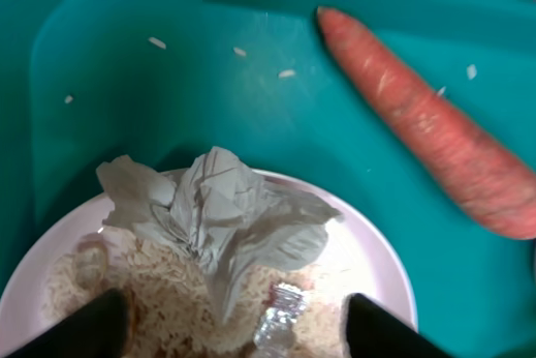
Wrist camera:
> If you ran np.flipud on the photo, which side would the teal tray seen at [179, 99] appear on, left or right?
Left.
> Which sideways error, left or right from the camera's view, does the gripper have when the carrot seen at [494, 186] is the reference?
Left.
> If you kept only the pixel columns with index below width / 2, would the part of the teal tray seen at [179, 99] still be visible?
Yes.
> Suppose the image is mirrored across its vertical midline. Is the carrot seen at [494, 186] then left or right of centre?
Left.
